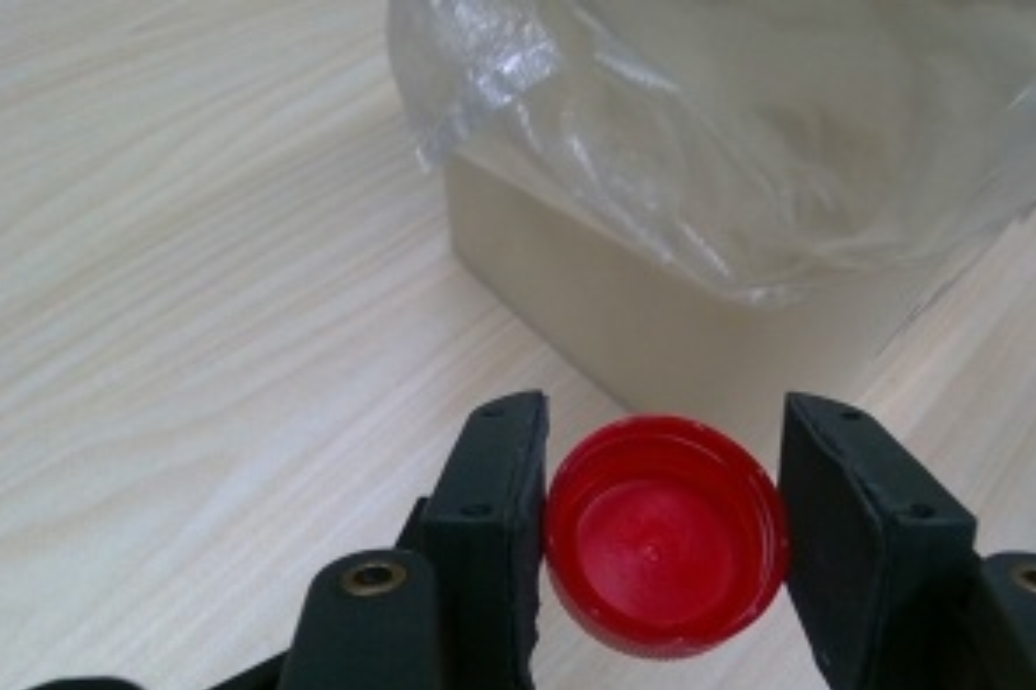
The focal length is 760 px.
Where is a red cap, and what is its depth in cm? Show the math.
Location: (663, 558)
Opposite edges: (547, 535), (785, 535)
Size in the image = 785 - 547 = 238 px
Physical size ≈ 2.8 cm
Distance from the camera = focal length * physical size / size in the image = 760 * 2.8 / 238 = 8.9 cm
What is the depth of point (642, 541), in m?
0.089
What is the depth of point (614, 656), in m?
0.186
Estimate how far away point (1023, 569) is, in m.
0.071
